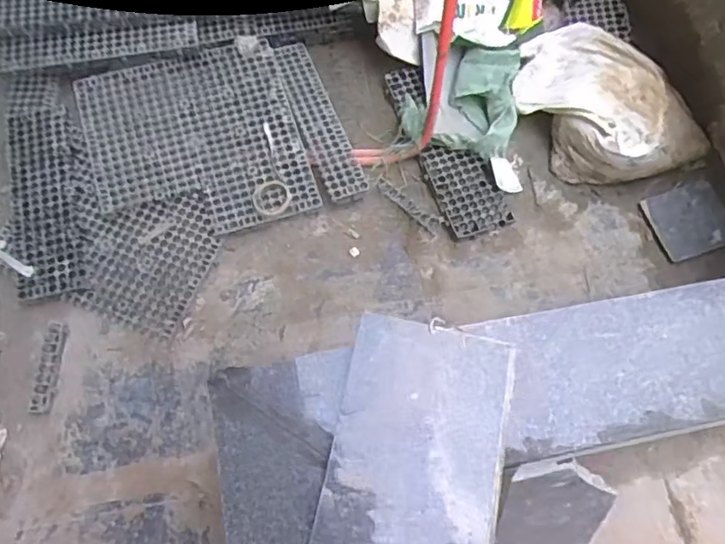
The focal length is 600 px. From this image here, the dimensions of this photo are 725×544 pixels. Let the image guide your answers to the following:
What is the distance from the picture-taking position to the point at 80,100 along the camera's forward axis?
59.39 inches

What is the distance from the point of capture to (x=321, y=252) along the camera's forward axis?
147.8 centimetres

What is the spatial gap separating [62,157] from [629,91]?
140.9 cm

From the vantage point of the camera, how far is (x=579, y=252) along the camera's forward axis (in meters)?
1.484

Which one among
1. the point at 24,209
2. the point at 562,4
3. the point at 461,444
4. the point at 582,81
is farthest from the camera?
the point at 562,4

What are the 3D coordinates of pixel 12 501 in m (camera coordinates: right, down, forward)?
(-0.734, 0.481, 1.242)

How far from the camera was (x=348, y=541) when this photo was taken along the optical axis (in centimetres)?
66.2

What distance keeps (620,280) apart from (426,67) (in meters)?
0.734

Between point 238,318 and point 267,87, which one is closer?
point 238,318

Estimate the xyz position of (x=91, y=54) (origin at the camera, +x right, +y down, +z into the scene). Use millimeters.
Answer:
(-687, -552, 1509)

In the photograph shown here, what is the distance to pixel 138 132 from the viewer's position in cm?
148.2

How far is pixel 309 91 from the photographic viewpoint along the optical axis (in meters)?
1.591

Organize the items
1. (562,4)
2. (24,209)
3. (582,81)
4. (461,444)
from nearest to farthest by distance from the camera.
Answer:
(461,444), (24,209), (582,81), (562,4)

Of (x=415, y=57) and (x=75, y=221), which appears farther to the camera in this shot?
(x=415, y=57)

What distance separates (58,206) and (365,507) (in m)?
1.114

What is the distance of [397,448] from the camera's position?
697 mm

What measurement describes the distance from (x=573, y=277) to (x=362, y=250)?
507mm

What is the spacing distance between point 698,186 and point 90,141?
1542 mm

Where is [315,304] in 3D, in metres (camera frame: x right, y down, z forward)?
(-0.109, 0.075, 1.405)

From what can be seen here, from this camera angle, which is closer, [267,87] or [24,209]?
[24,209]

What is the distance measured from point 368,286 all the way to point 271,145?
42.9 centimetres

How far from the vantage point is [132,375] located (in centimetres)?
135.1

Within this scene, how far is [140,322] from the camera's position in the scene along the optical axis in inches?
53.84
